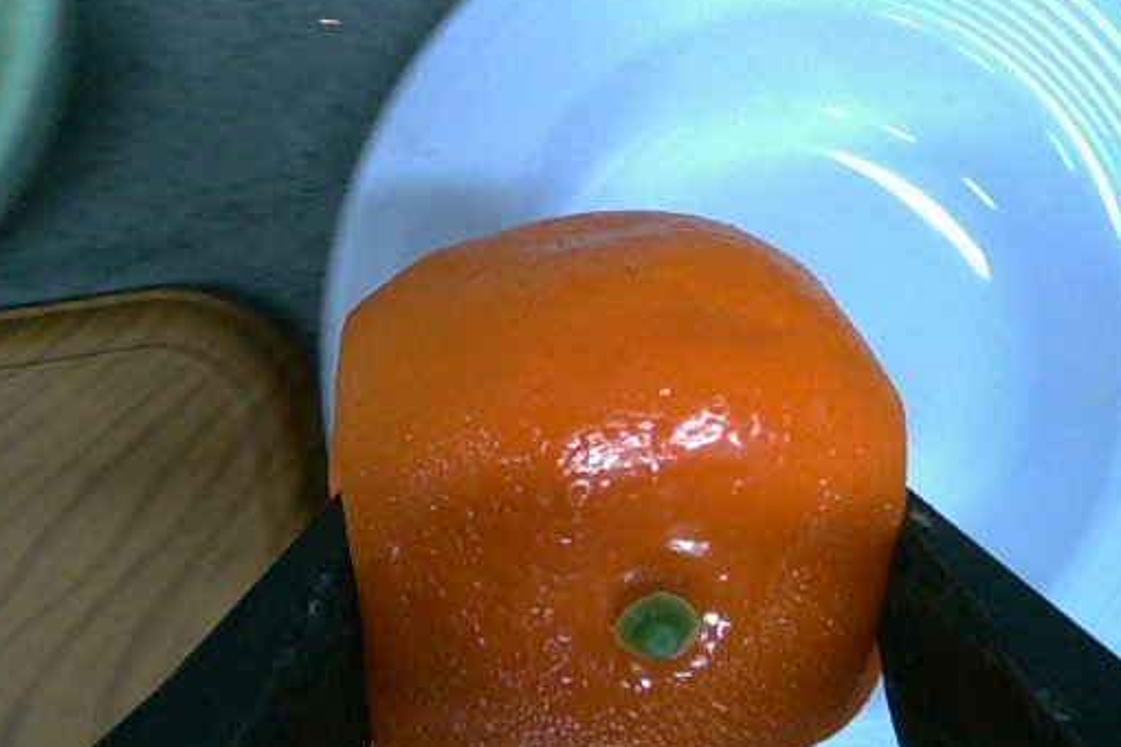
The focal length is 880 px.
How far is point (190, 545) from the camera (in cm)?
18.7
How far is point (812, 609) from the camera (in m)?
0.086
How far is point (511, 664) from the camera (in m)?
0.083
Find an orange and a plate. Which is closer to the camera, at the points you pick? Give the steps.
Orange: at (620, 444), depth ≈ 8.2 cm
Plate: at (840, 60), depth ≈ 20.7 cm
Comparison: 8.2 < 20.7
Closer to the camera: orange
